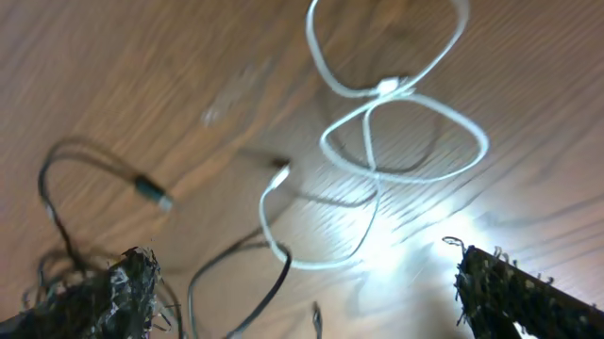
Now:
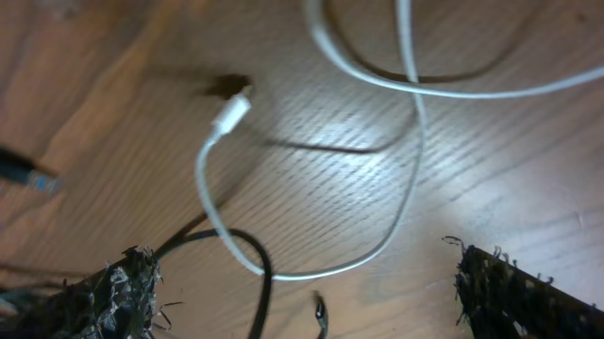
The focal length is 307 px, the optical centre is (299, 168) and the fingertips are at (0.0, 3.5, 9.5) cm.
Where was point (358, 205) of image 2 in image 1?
[343, 240]
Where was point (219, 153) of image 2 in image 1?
[269, 197]
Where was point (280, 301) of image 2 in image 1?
[290, 307]
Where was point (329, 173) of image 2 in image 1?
[328, 216]
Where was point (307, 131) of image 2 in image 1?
[317, 190]
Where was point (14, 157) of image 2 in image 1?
[157, 187]
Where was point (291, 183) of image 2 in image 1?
[306, 219]
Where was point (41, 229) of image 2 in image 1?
[152, 232]
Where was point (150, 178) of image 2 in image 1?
[227, 208]
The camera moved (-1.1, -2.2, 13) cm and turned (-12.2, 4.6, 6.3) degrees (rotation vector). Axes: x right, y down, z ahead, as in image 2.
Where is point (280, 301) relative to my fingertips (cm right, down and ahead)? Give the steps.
In image 1: (290, 307)
Lens distortion: small
With the camera's turn undone = (290, 307) rotated by (12.2, -4.6, -6.3) degrees = (278, 236)
Parallax in y = 236 - 301 = -65 px
Pixels from centre = 236 - 168 = 68 px
Depth = (focal length * move down - pixels from centre * move ahead) / parallax = (307 * (-2.2) - 68 * 13) / (-65) = (-675.4 - 884) / (-65) = -1559.4 / (-65) = 24.0 cm
Right of the camera = (x - centre x) * depth / focal length = (280 - 299) * 24.0 / 307 = -1.5 cm
Down from the camera = (y - centre y) * depth / focal length = (301 - 168) * 24.0 / 307 = 10.4 cm
Offset = (right, down, depth) - fingertips = (-1.5, 10.4, 24.0) - (0.0, 3.5, 9.5) = (-1.5, 6.9, 14.5) cm
Would closing now pinch that exact spot? no
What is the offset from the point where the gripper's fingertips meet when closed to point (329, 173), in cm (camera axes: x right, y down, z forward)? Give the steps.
In image 1: (328, 216)
Lens distortion: small
With the camera's turn undone = (328, 216) rotated by (12.2, -4.6, -6.3) degrees = (305, 148)
Parallax in y = 148 - 173 = -25 px
Pixels from centre = 148 - 168 = -20 px
Depth = (focal length * move down - pixels from centre * move ahead) / parallax = (307 * (-2.2) - (-20) * 13) / (-25) = (-675.4 - (-260)) / (-25) = -415.4 / (-25) = 16.6 cm
Right of the camera = (x - centre x) * depth / focal length = (329 - 299) * 16.6 / 307 = 1.6 cm
Down from the camera = (y - centre y) * depth / focal length = (173 - 168) * 16.6 / 307 = 0.3 cm
Offset = (right, down, depth) - fingertips = (1.6, 0.3, 16.6) - (0.0, 3.5, 9.5) = (1.6, -3.2, 7.1) cm
Would closing now pinch that exact spot? no
